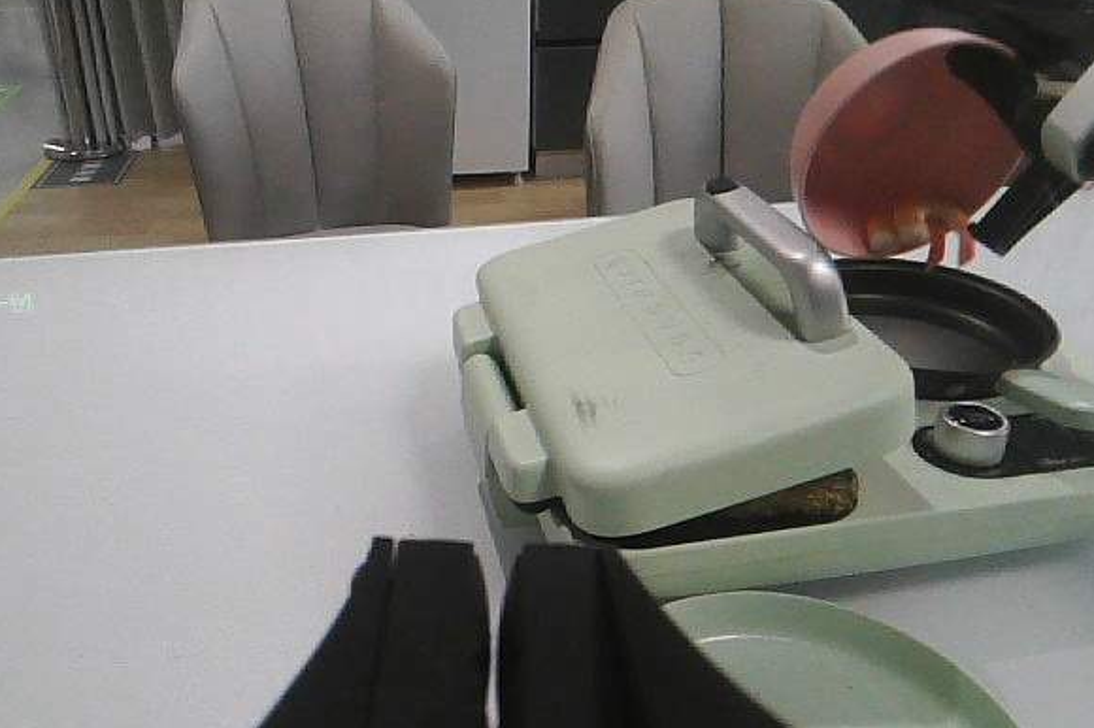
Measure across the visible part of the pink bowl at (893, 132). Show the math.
Real size ≈ 9.7 cm
Edges: (870, 48), (935, 200)
Size in pixels = √((935 - 870)² + (200 - 48)²) = 165 px
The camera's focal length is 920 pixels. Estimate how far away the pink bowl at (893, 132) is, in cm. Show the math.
Distance = focal length · real size / size in pixels = 920 · 9.7 / 165 = 54.1 cm
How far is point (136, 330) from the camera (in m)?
0.732
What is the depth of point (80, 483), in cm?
55.7
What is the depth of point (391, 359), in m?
0.691
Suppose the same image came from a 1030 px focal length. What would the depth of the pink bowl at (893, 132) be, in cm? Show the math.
Distance = focal length · real size / size in pixels = 1030 · 9.7 / 165 = 60.6 cm
